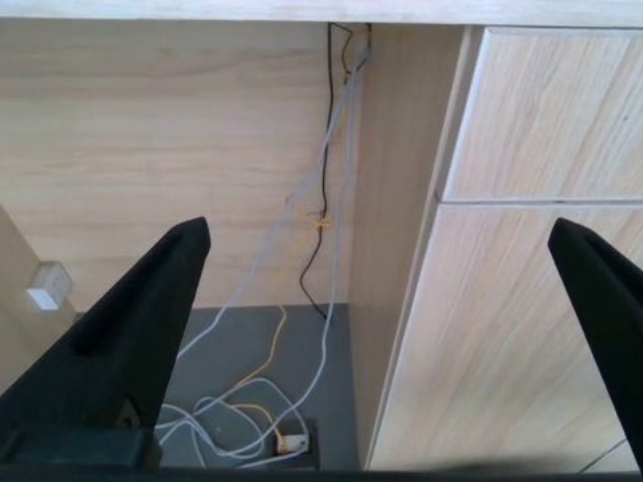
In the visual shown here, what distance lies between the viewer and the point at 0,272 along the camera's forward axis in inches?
36.38

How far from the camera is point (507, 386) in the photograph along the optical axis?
0.55 metres

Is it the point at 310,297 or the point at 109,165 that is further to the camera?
the point at 310,297

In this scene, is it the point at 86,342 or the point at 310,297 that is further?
the point at 310,297

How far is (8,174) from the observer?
0.89 metres

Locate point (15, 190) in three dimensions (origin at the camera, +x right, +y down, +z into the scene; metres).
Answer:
(-0.603, -0.098, 0.920)

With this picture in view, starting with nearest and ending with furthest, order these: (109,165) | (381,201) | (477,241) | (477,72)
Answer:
(477,72), (477,241), (381,201), (109,165)

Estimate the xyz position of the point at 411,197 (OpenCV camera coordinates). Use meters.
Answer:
(0.082, -0.038, 0.403)

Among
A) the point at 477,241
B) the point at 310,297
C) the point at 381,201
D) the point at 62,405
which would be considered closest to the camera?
the point at 62,405

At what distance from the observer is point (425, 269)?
39.1 cm

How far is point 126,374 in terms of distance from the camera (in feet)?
0.28

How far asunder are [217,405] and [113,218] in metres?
0.47

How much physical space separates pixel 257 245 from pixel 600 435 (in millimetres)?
750

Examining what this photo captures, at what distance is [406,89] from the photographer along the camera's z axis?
0.42 meters

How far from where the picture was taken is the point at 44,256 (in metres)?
1.06

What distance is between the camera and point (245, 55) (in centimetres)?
71.7

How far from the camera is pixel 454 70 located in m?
0.28

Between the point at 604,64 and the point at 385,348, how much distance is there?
15.27 inches

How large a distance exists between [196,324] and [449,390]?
0.78 m

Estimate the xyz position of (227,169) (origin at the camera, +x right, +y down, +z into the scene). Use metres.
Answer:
(-0.182, -0.135, 0.877)

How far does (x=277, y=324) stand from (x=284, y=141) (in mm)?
508

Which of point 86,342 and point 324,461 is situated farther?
point 324,461

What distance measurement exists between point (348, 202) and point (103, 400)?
85.1 centimetres
